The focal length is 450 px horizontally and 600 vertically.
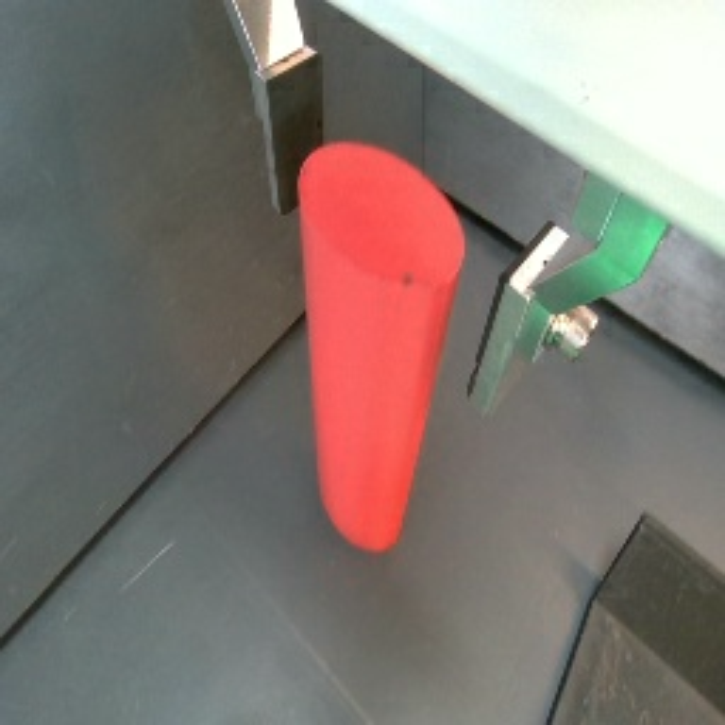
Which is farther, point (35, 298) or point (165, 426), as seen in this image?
point (165, 426)

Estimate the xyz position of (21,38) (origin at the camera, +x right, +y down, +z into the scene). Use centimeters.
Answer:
(-15.2, -11.3, 20.2)

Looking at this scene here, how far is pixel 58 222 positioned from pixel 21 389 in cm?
6.2

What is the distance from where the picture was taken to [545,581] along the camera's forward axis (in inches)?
8.93

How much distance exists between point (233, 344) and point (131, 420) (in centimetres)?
6.4

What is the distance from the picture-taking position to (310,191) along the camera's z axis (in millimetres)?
126

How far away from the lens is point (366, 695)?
0.202 m

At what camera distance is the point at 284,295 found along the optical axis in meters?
0.284

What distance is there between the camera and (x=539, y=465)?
25.6 centimetres

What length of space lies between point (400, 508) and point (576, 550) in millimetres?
102

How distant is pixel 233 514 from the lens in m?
0.239

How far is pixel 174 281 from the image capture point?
24.4 centimetres

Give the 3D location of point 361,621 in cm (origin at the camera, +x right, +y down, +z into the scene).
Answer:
(0.4, 9.4, 21.6)

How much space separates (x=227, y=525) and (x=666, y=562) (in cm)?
21.4

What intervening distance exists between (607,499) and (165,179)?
0.915 feet

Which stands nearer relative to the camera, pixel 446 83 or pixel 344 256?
pixel 344 256

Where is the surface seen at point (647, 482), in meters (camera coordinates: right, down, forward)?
(0.169, 0.051, 0.253)

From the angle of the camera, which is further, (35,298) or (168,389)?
(168,389)

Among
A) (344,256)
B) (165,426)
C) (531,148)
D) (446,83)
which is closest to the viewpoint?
(344,256)

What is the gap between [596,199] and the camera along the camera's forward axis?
92mm

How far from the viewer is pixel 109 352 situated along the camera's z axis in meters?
0.226

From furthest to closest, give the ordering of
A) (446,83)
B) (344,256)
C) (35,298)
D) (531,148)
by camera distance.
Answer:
1. (446,83)
2. (531,148)
3. (35,298)
4. (344,256)

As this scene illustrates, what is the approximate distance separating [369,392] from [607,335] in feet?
0.763
